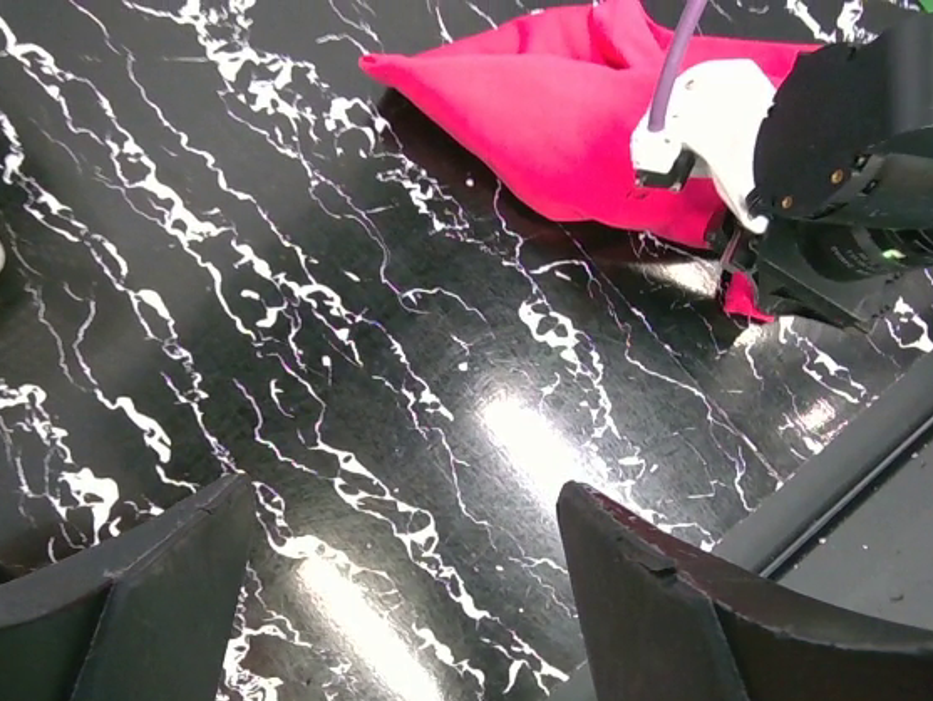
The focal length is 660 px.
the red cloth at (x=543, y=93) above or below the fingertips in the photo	Above
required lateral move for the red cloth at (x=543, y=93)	Right
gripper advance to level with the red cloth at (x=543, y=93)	0.311 meters
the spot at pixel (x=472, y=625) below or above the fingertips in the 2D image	Below
